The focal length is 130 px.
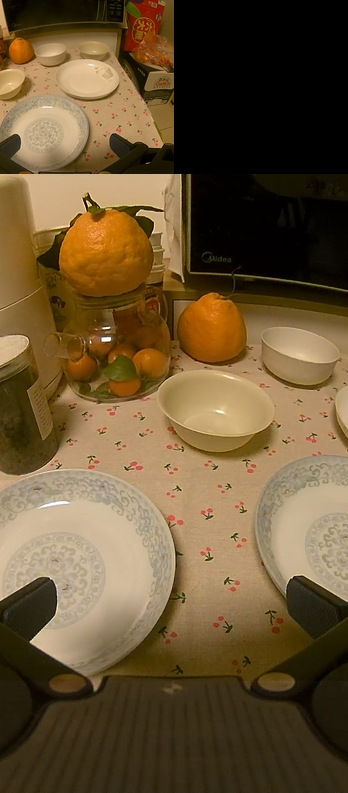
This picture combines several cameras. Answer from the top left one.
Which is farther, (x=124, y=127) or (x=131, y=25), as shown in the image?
(x=131, y=25)

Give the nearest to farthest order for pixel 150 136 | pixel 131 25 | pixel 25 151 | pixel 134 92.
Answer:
1. pixel 25 151
2. pixel 150 136
3. pixel 134 92
4. pixel 131 25

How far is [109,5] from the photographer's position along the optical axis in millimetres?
422

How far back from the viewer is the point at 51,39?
0.511 meters

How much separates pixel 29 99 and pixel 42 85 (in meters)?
0.088

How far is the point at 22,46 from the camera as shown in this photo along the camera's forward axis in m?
0.408

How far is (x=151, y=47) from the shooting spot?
1.898 ft

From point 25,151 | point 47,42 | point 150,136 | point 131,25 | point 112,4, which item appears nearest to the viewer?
point 25,151

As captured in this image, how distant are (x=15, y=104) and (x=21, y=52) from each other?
198 mm

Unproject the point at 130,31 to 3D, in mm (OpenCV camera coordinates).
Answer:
(238, -296, 653)

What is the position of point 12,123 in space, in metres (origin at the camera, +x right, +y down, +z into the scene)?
(-0.152, 0.073, 0.242)

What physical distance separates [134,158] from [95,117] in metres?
0.217

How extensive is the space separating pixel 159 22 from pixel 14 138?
819 millimetres

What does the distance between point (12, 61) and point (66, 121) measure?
0.348 metres

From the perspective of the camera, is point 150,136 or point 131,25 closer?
point 150,136

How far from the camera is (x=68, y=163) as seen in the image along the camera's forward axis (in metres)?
0.188

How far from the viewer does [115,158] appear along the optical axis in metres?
0.214

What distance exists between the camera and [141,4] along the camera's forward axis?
0.543m

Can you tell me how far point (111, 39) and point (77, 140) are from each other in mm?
470

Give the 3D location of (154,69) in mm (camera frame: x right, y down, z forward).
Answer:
(324, -87, 592)

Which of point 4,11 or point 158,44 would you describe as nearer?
point 4,11

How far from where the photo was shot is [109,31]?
0.537m

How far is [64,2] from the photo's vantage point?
386 mm
